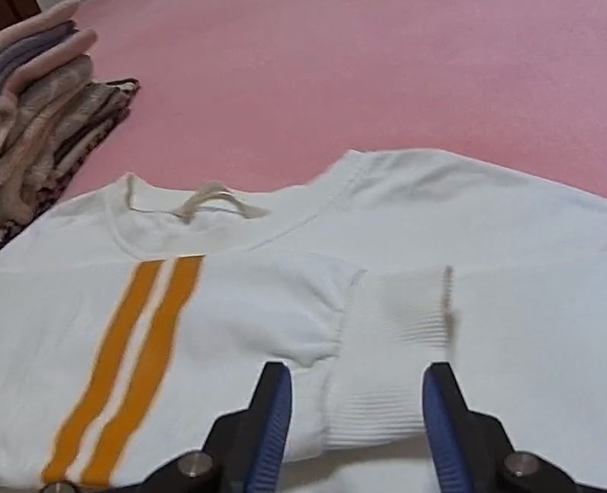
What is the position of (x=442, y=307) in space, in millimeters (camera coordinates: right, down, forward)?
(59, 26, 192)

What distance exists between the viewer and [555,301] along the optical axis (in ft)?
0.583

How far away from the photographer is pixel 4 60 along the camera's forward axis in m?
0.346

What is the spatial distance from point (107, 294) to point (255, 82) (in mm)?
262

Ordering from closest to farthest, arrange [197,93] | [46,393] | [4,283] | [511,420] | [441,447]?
[441,447]
[511,420]
[46,393]
[4,283]
[197,93]

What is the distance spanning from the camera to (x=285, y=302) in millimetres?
221

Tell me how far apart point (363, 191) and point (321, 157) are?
58 mm

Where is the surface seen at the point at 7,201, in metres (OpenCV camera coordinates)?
(-0.279, -0.042, 0.373)

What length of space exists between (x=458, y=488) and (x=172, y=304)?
195 millimetres

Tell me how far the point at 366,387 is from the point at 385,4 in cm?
47.1

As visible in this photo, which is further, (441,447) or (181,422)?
(181,422)

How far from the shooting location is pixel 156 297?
251 millimetres

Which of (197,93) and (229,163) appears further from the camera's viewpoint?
(197,93)

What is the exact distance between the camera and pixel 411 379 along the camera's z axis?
0.568 ft

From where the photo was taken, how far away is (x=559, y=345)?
0.540ft

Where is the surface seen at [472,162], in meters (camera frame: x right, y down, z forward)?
(0.093, -0.047, 0.245)

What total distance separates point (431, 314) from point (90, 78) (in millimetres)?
459

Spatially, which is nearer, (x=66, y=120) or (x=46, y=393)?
(x=46, y=393)

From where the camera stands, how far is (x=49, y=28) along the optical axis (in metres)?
0.401

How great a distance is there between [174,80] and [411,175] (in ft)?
1.250

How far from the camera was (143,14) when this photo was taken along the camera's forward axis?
0.942m

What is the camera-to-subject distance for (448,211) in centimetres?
23.3

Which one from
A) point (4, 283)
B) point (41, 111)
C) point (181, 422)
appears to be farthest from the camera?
point (41, 111)
